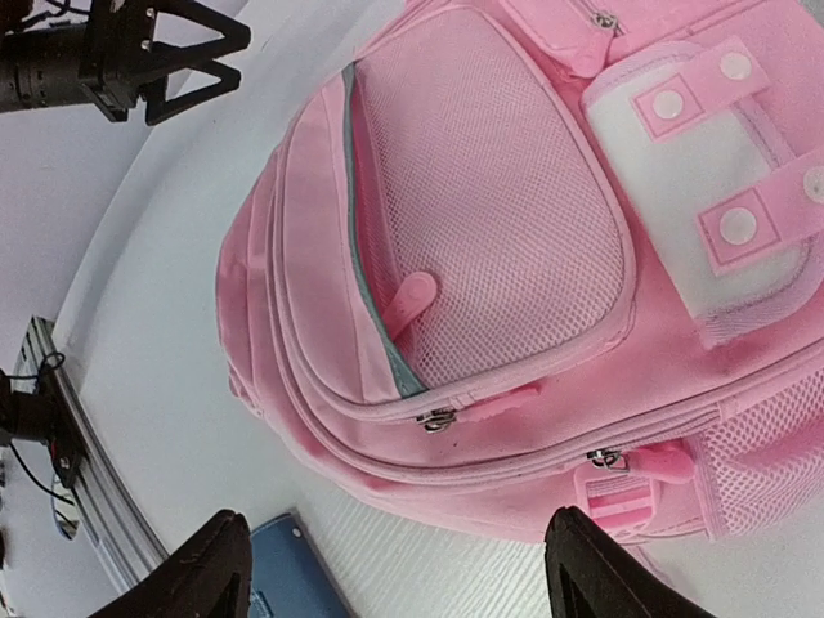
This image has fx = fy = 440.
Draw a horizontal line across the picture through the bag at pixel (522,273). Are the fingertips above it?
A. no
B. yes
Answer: A
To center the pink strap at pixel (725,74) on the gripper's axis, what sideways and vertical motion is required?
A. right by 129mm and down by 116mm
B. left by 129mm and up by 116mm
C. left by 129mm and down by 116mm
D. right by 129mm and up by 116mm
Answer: D
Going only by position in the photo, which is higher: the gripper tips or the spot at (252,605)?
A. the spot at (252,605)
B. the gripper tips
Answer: B
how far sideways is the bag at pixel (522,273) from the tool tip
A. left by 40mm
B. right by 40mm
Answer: B
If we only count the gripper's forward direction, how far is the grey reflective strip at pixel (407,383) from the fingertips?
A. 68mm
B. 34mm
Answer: A
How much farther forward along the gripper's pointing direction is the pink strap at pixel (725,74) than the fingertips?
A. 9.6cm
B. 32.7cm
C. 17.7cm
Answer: A
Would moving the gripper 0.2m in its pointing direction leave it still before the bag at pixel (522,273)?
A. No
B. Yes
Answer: A
